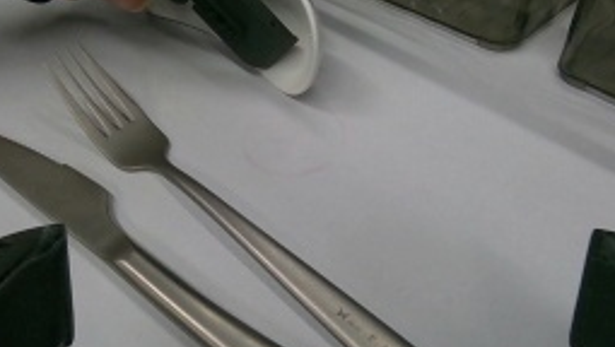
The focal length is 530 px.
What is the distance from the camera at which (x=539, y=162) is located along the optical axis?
0.587ft

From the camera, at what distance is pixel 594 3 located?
188 millimetres

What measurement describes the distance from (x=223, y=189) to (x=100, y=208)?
0.044 metres

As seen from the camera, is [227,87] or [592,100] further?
[227,87]

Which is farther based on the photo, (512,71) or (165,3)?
(165,3)

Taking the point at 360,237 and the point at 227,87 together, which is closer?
the point at 360,237

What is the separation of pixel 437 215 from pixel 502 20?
95 mm

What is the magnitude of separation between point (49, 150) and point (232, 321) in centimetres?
11.5

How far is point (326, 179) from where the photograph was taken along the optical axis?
0.599 ft

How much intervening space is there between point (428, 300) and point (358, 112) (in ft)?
0.269

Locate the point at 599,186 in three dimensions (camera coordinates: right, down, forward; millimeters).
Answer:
(90, 4, 170)

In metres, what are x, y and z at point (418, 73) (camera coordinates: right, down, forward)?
(0.044, -0.040, 0.216)

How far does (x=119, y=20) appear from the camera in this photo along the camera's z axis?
0.885 ft

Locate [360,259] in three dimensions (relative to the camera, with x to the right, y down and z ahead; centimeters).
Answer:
(1.6, 2.6, 16.0)

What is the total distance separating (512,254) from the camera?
156 mm

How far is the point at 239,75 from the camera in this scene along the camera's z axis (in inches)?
8.93

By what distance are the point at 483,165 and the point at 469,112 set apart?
0.027 metres

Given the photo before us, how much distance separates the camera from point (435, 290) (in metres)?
0.150

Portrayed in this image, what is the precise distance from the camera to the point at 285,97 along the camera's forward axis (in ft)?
0.702

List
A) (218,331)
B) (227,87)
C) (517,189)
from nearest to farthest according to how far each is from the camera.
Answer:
(218,331), (517,189), (227,87)

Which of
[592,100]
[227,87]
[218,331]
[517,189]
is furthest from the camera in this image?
[227,87]

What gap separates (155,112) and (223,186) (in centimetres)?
5.5

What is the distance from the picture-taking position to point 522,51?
219mm
